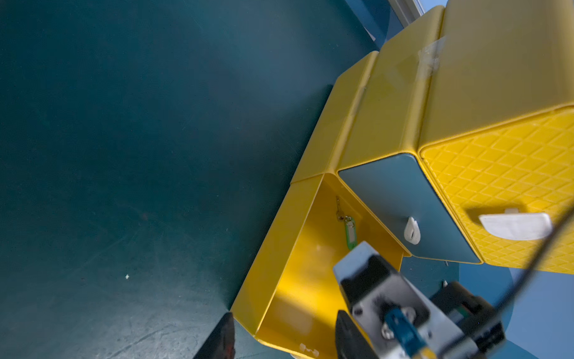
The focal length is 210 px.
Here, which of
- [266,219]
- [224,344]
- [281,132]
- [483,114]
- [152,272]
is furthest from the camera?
[281,132]

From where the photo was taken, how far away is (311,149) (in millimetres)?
264

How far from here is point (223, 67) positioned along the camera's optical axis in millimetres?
233

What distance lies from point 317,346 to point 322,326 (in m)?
0.022

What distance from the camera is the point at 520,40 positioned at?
13.3cm

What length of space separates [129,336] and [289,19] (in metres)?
0.369

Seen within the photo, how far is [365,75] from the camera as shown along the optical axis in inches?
10.44

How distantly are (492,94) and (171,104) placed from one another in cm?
23.8

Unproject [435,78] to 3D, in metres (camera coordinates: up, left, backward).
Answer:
(0.075, -0.118, -0.172)

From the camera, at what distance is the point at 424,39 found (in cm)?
21.1

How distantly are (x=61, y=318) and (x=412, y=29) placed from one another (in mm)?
393

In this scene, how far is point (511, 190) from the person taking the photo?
14.0cm

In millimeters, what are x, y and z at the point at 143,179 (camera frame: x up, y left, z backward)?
(0, 120, -176)

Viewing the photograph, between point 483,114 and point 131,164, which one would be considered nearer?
point 483,114

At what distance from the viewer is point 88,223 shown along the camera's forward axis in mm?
153

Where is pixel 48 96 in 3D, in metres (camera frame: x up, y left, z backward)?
(0.055, 0.167, -0.151)

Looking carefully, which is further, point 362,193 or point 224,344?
point 362,193

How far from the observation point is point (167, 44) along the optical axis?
0.663 ft

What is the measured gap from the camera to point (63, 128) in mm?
152

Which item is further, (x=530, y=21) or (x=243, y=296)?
(x=243, y=296)

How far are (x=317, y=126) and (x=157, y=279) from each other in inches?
9.42

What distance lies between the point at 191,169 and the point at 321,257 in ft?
0.621

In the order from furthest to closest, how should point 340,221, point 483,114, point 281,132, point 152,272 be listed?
point 340,221
point 281,132
point 152,272
point 483,114
